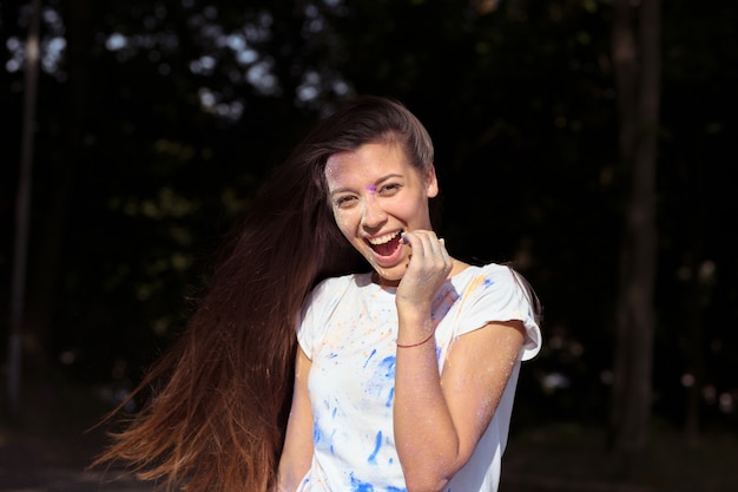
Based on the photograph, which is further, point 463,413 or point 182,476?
point 182,476

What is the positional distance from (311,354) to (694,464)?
1268 centimetres

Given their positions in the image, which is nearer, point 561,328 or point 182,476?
point 182,476

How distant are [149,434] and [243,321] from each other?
1.16 ft

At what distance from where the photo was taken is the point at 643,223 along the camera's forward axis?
47.3 feet

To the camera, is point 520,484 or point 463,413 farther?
point 520,484

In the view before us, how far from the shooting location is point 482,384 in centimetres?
237

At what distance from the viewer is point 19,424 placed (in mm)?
16828

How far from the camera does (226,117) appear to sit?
72.5ft

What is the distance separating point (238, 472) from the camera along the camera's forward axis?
2855mm

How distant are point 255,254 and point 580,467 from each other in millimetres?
12134

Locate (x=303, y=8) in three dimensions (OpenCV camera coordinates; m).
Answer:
(-1.22, -4.43, 22.97)

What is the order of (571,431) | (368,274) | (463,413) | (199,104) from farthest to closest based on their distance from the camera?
1. (199,104)
2. (571,431)
3. (368,274)
4. (463,413)

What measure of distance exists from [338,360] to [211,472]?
1.62ft

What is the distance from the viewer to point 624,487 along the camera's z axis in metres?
13.3

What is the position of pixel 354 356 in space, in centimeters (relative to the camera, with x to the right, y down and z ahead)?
(-3, 24, 261)

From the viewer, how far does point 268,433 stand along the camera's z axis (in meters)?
2.87

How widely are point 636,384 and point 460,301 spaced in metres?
12.0

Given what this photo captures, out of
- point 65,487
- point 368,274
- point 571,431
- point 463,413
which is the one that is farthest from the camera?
point 571,431

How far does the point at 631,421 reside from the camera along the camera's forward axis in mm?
13992

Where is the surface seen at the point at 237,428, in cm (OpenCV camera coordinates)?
(-31, 43, 288)

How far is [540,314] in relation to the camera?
2660 mm

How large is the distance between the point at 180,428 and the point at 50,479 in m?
10.3
